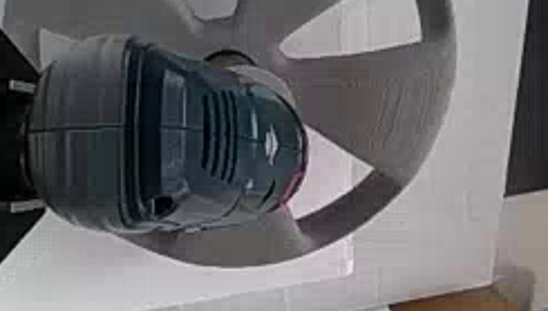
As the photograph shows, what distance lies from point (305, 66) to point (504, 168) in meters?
1.043

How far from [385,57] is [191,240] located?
18.7cm

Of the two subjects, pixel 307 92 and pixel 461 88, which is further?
pixel 461 88

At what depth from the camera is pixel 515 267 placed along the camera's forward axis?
4.802ft

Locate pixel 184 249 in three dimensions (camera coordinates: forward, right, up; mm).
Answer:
(357, -67, -70)

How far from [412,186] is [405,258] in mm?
208

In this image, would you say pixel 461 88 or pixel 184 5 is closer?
pixel 184 5

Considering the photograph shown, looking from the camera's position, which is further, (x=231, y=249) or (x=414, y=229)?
(x=414, y=229)

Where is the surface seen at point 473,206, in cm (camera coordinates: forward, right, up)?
(123.7, 49.1, -12.7)

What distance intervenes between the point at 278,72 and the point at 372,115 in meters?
0.067

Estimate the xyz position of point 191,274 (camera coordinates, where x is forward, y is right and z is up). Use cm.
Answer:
(46.6, -8.1, -11.5)

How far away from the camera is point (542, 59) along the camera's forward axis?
115.3 centimetres

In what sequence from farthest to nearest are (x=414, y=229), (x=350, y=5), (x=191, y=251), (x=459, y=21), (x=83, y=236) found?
(x=414, y=229), (x=459, y=21), (x=350, y=5), (x=83, y=236), (x=191, y=251)

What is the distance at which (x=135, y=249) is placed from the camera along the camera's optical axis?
44.2 cm

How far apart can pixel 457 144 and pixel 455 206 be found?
0.172 m

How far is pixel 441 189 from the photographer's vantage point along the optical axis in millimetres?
1192

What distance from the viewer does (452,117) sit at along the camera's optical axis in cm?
111.4

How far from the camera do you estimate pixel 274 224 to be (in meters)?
0.355

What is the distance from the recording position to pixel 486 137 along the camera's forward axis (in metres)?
1.158

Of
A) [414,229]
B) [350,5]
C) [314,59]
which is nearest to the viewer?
[314,59]

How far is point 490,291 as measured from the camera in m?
1.367

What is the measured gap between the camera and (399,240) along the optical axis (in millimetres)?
1232

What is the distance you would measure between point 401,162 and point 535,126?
106.9cm
